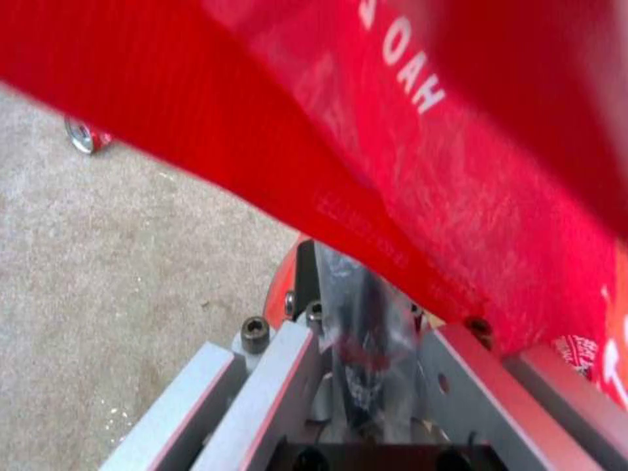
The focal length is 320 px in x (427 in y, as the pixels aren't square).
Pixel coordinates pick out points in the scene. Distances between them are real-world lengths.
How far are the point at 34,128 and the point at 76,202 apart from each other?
0.147 metres

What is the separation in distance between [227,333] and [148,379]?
0.327ft

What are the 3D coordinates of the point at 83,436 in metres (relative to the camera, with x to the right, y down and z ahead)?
(-0.249, 0.165, 0.342)

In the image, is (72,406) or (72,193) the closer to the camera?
(72,406)

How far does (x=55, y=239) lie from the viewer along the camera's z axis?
17.27 inches

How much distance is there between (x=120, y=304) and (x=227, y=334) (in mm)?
142

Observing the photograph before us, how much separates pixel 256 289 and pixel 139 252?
171 mm

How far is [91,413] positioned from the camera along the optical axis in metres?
0.353

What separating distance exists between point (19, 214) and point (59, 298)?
130mm

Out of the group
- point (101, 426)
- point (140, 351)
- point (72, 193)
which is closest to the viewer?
point (101, 426)

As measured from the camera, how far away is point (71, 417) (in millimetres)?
348

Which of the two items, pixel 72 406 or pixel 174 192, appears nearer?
pixel 72 406

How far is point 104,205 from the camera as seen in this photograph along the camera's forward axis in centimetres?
47.8

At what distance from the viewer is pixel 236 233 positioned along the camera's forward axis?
0.503 m

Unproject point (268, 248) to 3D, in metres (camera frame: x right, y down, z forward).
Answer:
(-0.071, 0.017, 0.502)

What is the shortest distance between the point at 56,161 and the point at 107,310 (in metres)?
0.229

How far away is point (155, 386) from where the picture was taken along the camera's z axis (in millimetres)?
380

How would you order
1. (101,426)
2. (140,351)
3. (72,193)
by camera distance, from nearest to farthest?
(101,426)
(140,351)
(72,193)

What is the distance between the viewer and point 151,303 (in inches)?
16.75

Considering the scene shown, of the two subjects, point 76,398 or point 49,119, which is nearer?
point 76,398

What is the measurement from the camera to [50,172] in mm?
487

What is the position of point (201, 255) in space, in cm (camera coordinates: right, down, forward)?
(-16.6, 2.4, 47.3)

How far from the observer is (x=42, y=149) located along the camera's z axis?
50.3 cm
